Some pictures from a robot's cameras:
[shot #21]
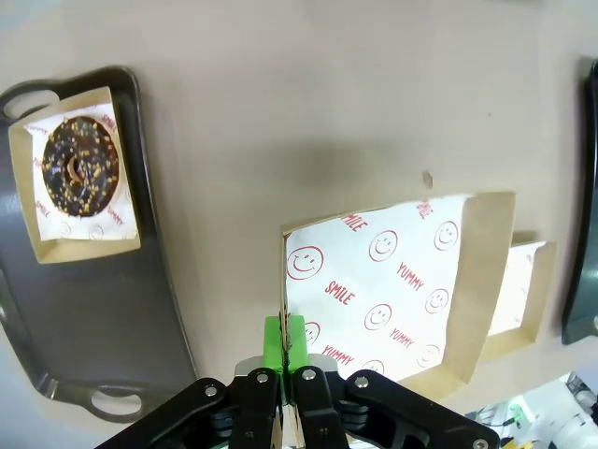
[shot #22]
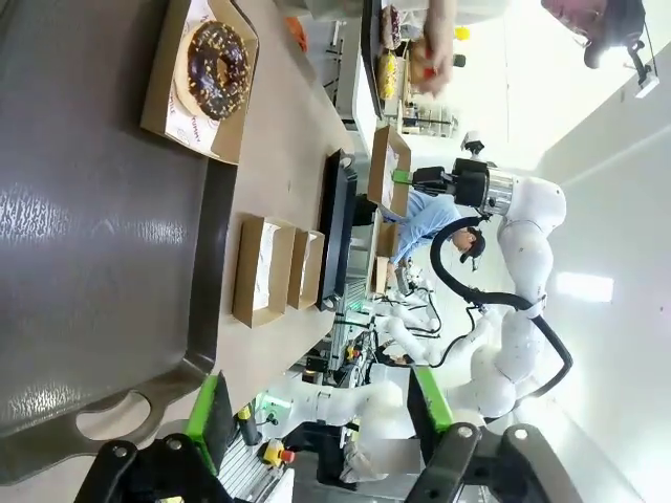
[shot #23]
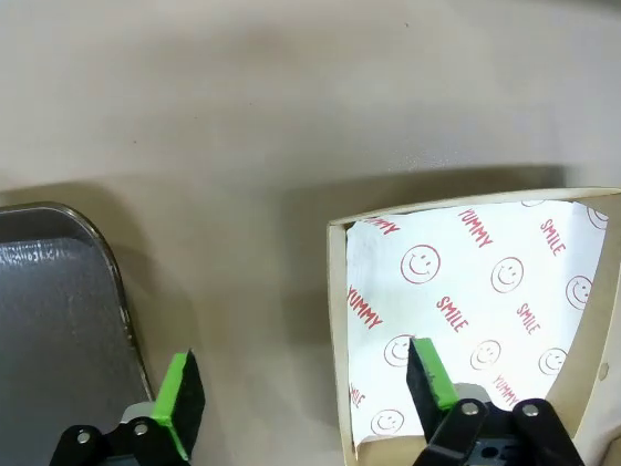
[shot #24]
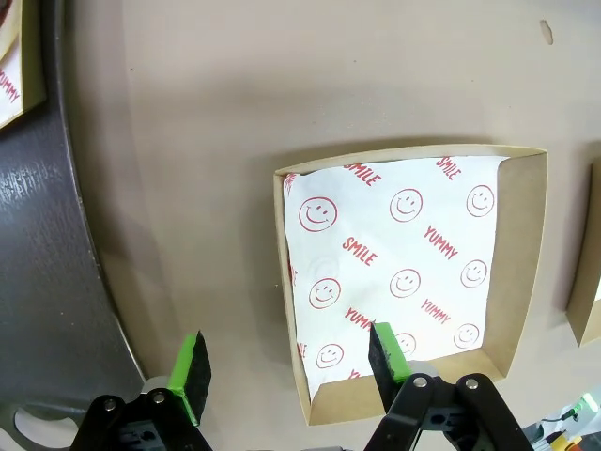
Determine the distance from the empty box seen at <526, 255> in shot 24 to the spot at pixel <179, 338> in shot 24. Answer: Approximately 20.7 cm.
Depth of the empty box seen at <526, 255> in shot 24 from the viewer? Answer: Approximately 16.2 cm.
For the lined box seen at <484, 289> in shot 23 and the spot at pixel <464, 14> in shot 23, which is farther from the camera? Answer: The lined box seen at <484, 289> in shot 23.
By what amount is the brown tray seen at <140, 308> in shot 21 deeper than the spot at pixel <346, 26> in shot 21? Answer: Approximately 6.9 cm.
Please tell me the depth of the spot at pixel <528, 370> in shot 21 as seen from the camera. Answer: Approximately 40.9 cm.
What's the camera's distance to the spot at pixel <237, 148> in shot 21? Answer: Approximately 30.0 cm.
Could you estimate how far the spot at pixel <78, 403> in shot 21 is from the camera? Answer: Approximately 36.7 cm.
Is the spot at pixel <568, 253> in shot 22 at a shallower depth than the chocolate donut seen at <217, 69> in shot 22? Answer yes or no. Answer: No.
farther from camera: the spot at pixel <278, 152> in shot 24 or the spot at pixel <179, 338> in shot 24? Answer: The spot at pixel <179, 338> in shot 24.
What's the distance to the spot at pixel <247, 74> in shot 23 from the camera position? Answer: Approximately 15.3 cm.
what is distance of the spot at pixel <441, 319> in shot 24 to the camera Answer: Approximately 18.9 cm.
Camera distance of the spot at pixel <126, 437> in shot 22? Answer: Approximately 25.0 cm.
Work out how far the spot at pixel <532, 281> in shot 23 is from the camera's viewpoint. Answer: Approximately 18.2 cm.
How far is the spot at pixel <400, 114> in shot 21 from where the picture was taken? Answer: Approximately 29.6 cm.
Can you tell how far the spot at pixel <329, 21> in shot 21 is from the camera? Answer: Approximately 26.8 cm.
